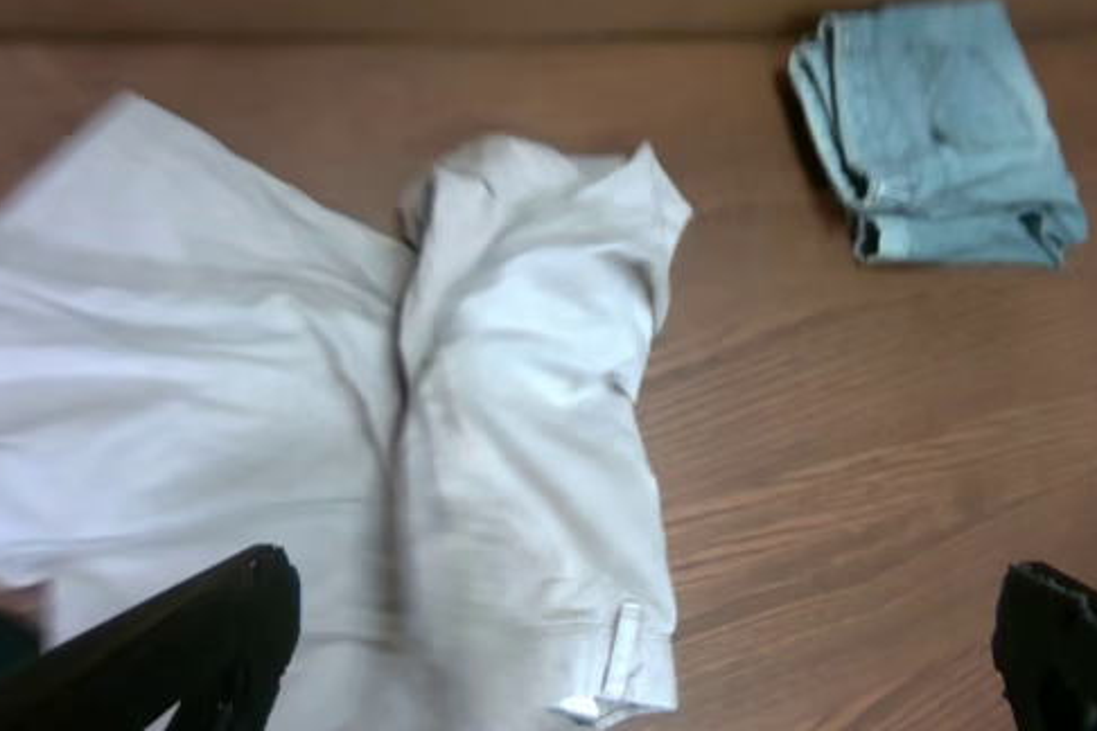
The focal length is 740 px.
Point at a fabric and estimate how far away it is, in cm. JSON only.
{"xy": [913, 84], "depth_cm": 65.7}
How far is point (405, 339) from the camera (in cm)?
44.5
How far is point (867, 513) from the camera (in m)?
0.567
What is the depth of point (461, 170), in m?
0.461
